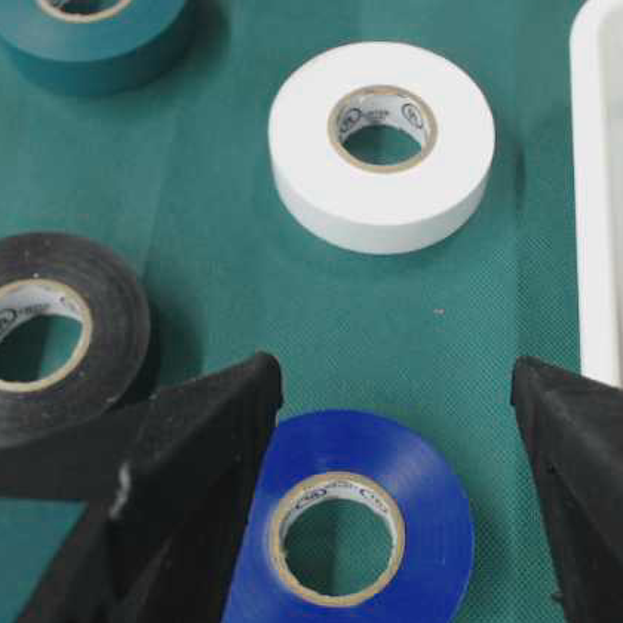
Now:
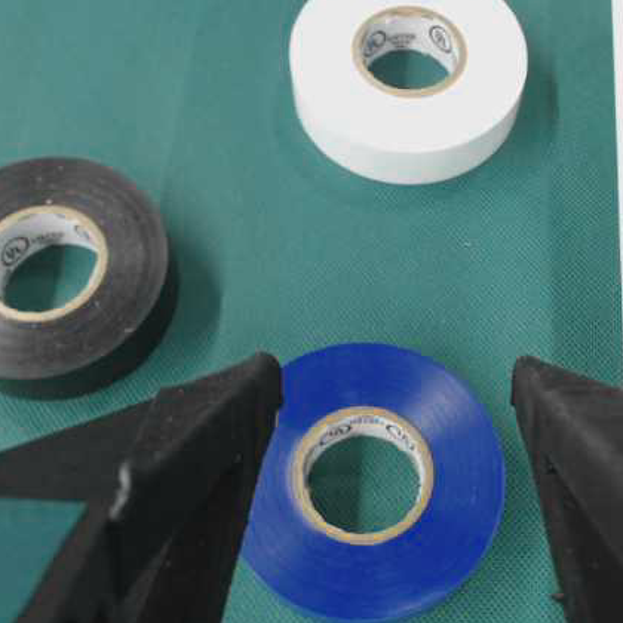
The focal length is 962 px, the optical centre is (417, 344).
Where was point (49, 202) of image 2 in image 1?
[37, 275]
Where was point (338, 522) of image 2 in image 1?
[314, 586]
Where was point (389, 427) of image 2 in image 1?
[362, 491]
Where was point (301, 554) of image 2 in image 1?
[278, 616]
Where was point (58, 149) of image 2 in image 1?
[45, 222]
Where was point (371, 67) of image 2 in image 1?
[347, 142]
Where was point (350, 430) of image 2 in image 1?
[326, 494]
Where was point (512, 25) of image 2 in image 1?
[479, 101]
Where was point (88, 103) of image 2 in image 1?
[74, 178]
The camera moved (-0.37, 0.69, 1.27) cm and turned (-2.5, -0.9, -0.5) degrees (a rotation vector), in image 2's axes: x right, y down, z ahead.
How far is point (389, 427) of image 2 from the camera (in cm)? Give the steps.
In image 1: (362, 491)
Lens distortion: small
Without the rotation = (362, 491) rotated by (2.5, 0.9, 0.5) degrees = (376, 448)
Disparity in y = 448 - 427 = 21 px
Pixels from centre = 448 - 344 = 104 px
Depth = (focal length · move down - pixels from centre · move ahead) / disparity = (962 · 0.69 - 104 · 1.27) / 21 = (663.78 - 132.08) / 21 = 531.7 / 21 = 25.3 cm
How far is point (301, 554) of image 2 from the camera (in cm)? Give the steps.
In image 1: (278, 616)
Lens distortion: small
Without the rotation = (278, 616) rotated by (2.5, 0.9, 0.5) degrees = (293, 570)
Disparity in y = 570 - 554 = 16 px
Pixels from centre = 570 - 344 = 226 px
Depth = (focal length · move down - pixels from centre · move ahead) / disparity = (962 · 0.69 - 226 · 1.27) / 16 = (663.78 - 287.02) / 16 = 376.76 / 16 = 23.5 cm
